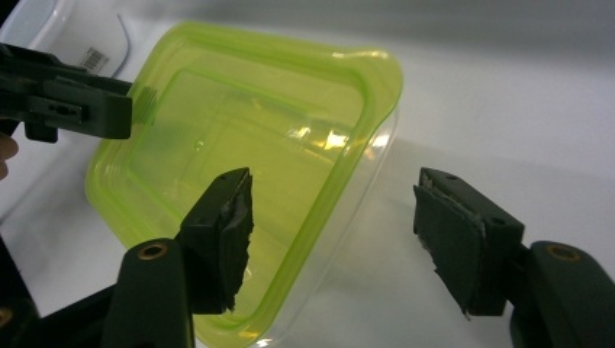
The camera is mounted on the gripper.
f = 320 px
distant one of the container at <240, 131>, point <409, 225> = container at <240, 131>
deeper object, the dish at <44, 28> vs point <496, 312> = dish at <44, 28>
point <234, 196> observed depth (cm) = 8.5
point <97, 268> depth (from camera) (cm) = 22.7
